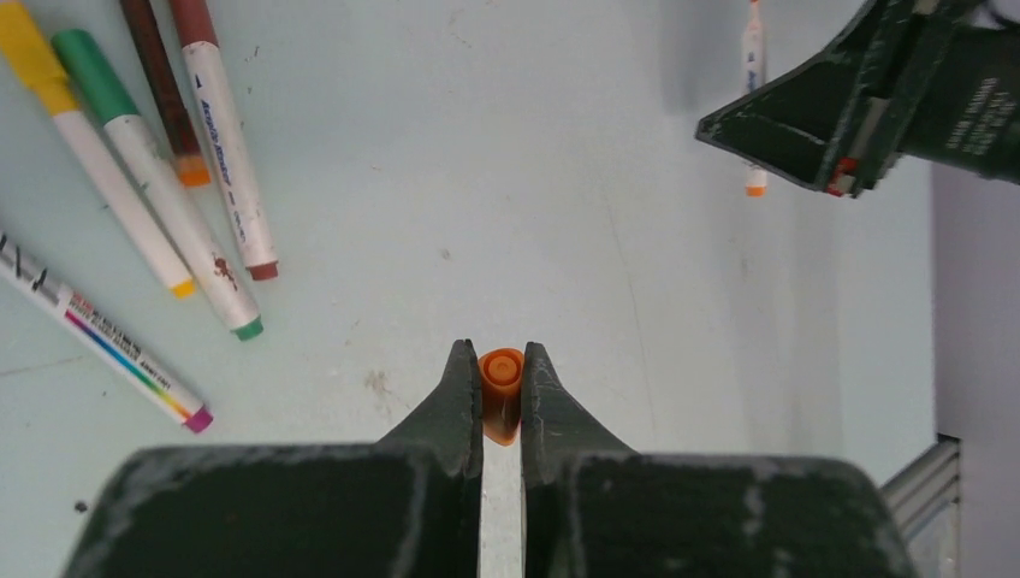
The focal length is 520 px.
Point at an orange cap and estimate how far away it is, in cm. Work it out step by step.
Position in the image: (500, 364)
Edges: (501, 349), (501, 443)
Span in pixels = 443 - 349 = 94 px
True span ≈ 2.4 cm
Distance = focal length * true span / span in pixels = 520 * 2.4 / 94 = 13.3 cm
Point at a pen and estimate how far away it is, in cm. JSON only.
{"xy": [23, 271], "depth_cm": 17.8}
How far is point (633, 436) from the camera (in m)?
0.339
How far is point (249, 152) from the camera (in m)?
0.213
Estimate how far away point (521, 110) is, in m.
0.278
